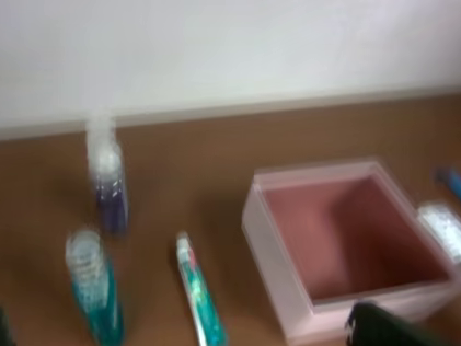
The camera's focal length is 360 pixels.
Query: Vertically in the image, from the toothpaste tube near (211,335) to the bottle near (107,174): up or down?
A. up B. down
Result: A.
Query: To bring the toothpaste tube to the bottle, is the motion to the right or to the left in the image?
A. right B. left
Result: B.
